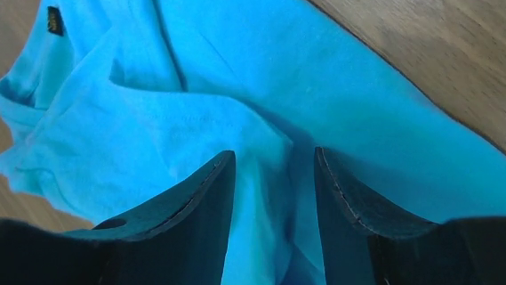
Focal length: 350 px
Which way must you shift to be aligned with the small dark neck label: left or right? left
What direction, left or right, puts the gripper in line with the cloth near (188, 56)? left
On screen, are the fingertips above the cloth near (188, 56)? no
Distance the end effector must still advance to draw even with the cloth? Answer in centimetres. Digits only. 5
